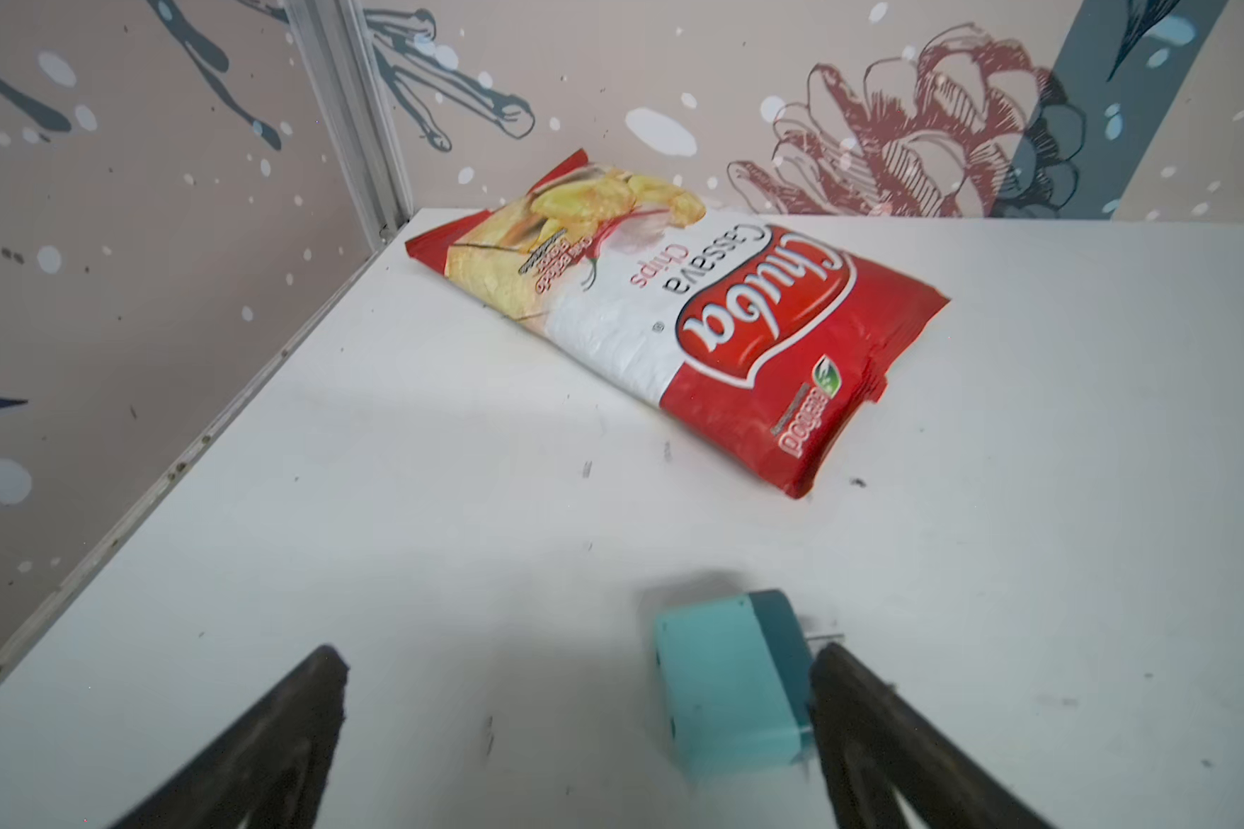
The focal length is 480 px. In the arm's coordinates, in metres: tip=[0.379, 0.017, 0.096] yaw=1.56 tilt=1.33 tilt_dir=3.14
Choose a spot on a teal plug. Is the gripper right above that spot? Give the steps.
Teal plug: at (728, 686)
Where the gripper would land: (583, 784)
Gap right in the image ≈ 0.044 m
Gap up in the image ≈ 0.014 m
Image right, in the arm's axes = (cos(yaw), sin(yaw)) = (cos(1.56), sin(1.56)) = (0.011, 1.000)
Image up, in the arm's axes = (-sin(yaw), cos(yaw)) = (-1.000, 0.011)
Move = gap right × image right + gap up × image up = 0.044 × (0.011, 1.000) + 0.014 × (-1.000, 0.011) = (-0.014, 0.044) m
Target = tip + move = (0.379, 0.017) + (-0.014, 0.044) = (0.365, 0.061) m
Length of the move = √((-0.014)² + 0.044²) = 0.046 m
Lined up (within 0.02 m)? 0.046 ≥ 0.02, so no
